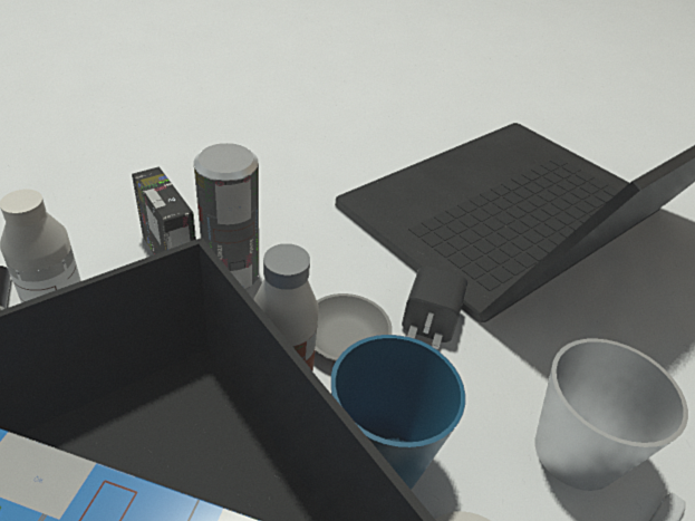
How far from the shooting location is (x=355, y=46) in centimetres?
101.1

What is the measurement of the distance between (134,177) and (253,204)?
13.1 centimetres

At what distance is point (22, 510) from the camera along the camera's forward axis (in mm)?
333

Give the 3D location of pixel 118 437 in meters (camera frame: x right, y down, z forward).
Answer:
(-0.169, 0.131, 0.430)

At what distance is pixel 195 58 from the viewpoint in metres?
0.924

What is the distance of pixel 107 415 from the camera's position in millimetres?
443

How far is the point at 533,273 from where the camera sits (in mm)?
482

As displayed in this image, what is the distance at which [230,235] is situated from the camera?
505mm

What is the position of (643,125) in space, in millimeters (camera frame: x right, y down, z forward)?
(424, -194, 882)

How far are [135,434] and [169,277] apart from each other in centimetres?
12.1

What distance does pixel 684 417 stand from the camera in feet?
1.309

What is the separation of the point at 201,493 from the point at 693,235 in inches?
23.45

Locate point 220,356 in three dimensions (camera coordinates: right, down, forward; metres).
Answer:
(-0.104, 0.078, 0.480)

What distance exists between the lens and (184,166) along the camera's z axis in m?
0.702

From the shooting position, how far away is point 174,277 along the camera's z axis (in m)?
0.427

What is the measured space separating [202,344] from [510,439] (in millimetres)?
258
